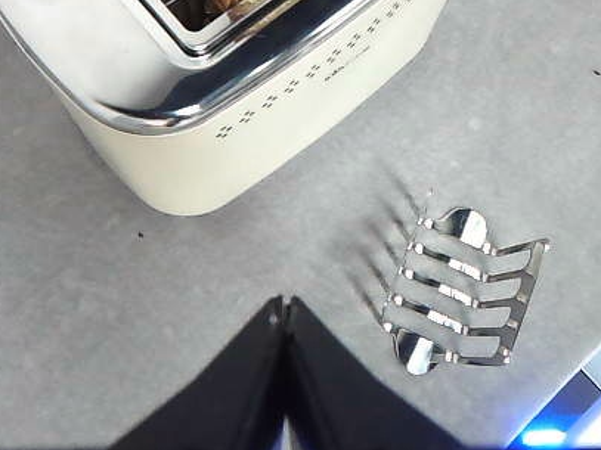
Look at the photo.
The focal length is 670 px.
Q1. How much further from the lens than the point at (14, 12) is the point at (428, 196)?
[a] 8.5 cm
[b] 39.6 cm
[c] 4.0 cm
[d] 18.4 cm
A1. d

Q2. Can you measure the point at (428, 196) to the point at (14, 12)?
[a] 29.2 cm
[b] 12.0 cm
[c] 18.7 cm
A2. a

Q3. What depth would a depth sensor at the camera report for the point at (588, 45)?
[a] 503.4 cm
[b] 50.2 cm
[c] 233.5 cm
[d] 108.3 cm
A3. b

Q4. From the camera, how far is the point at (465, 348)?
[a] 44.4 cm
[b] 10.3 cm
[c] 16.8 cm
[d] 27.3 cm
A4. a

